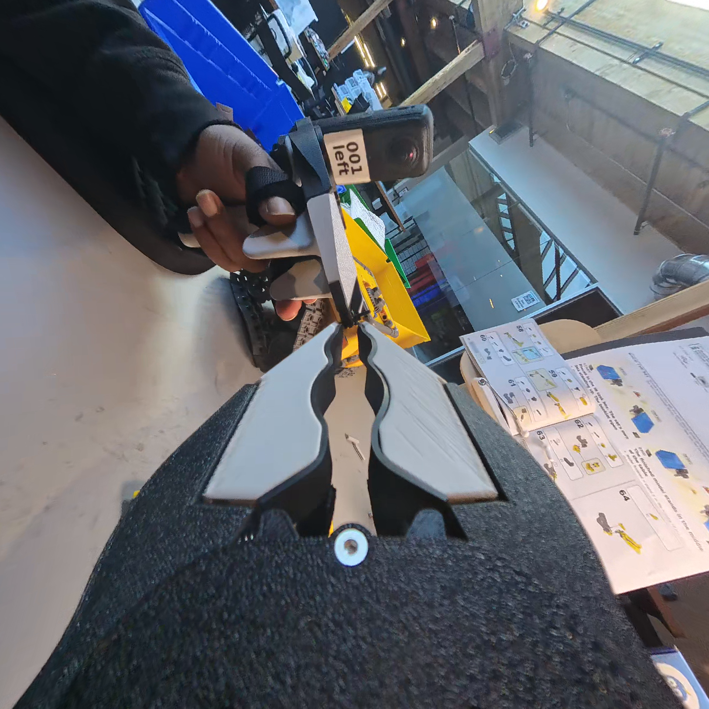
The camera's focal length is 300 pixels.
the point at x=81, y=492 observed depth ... 0.14 metres
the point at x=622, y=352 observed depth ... 0.47 metres
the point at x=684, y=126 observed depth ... 2.63 metres
